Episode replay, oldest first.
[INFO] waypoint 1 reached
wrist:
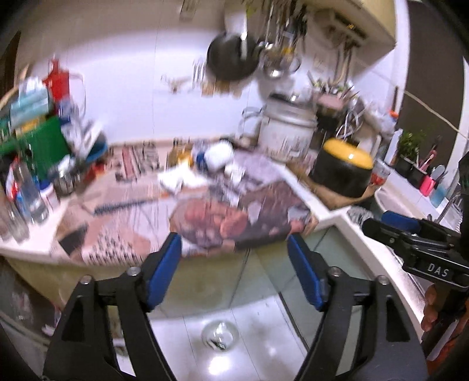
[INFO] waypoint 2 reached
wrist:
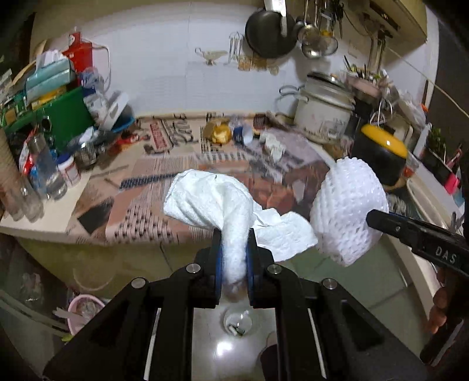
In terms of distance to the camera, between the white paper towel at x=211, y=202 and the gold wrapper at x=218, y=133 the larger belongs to the gold wrapper.
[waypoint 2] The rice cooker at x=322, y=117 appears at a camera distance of 58.4 cm.
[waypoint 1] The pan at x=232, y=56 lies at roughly 54.7 cm from the camera.
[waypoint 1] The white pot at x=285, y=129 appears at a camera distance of 64.7 cm.
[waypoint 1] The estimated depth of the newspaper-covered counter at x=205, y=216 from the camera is 44.3 cm.
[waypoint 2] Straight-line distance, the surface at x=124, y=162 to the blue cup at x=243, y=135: 37.7 cm.
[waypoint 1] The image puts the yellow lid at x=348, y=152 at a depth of 52.9 cm.
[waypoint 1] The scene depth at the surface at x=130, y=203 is 43.5 cm.
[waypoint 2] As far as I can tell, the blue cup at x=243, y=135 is 55.4 cm from the camera.
